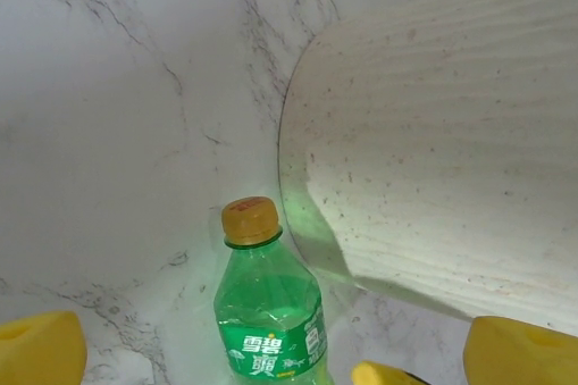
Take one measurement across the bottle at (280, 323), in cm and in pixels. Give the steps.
Physical span ~ 5.7 cm
Edges: (223, 339), (321, 313)
Apparent span = sqrt((321 - 223)**2 + (339 - 313)**2) = 101 px
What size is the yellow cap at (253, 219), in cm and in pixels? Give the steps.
Physical span ~ 2.9 cm
Edges: (224, 227), (277, 214)
Apparent span = sqrt((277 - 224)**2 + (227 - 214)**2) = 55 px
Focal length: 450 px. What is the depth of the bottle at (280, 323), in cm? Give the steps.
Distance = focal length * physical span / apparent span = 450 * 5.7 / 101 = 25.4 cm
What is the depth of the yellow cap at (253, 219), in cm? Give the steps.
Distance = focal length * physical span / apparent span = 450 * 2.9 / 55 = 23.7 cm
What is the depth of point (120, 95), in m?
0.212
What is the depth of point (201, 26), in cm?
24.6
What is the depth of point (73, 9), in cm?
19.1
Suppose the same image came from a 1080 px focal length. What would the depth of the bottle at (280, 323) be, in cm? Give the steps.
Distance = focal length * physical span / apparent span = 1080 * 5.7 / 101 = 61.0 cm
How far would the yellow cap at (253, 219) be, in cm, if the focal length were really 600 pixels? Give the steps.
Distance = focal length * physical span / apparent span = 600 * 2.9 / 55 = 31.6 cm
